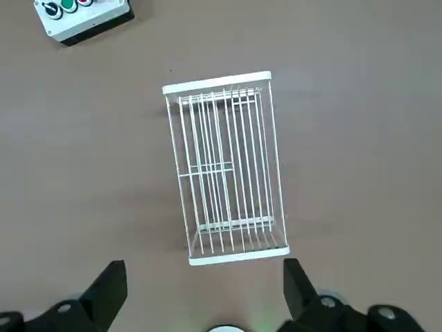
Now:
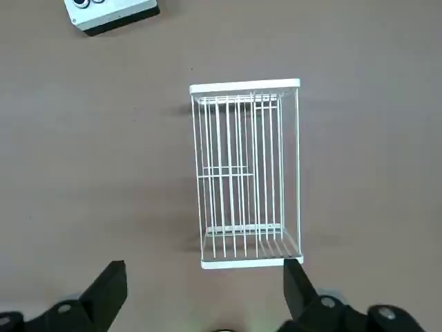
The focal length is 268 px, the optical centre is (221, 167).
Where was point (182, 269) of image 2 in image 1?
[175, 267]
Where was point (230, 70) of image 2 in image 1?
[206, 69]
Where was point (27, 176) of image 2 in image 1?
[17, 187]
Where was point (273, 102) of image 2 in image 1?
[250, 97]
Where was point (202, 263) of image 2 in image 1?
[190, 260]
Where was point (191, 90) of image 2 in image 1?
[164, 92]
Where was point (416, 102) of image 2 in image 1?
[392, 87]
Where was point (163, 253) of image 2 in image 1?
[154, 253]
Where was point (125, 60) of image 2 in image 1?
[103, 67]
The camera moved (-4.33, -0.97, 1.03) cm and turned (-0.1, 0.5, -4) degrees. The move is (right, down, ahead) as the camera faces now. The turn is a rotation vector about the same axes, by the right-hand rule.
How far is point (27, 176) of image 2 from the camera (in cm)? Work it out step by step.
Match in image 1: (17, 187)
Lens distortion: small
With the camera's turn undone = (17, 187) rotated by (0.1, -0.5, 4) degrees = (12, 172)
Disparity in x = 12 − 27 = -15 px
Pixels from centre = 12 − 221 = -209 px
Depth = (focal length × move right − pixels from centre × move ahead) ÷ disparity = (268 × (-4.33) − (-209) × 1.03) ÷ (-15) = (-1160.44 − (-215.27)) ÷ (-15) = -945.17 ÷ (-15) = 63.0 cm
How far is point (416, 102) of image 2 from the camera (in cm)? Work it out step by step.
Match in image 1: (392, 87)
Lens distortion: small
With the camera's turn undone = (392, 87) rotated by (0.1, -0.5, 4) degrees = (394, 99)
Disparity in x = 394 − 416 = -22 px
Pixels from centre = 394 − 221 = 173 px
Depth = (focal length × move right − pixels from centre × move ahead) ÷ disparity = (268 × (-4.33) − 173 × 1.03) ÷ (-22) = (-1160.44 − 178.19) ÷ (-22) = -1338.63 ÷ (-22) = 60.8 cm
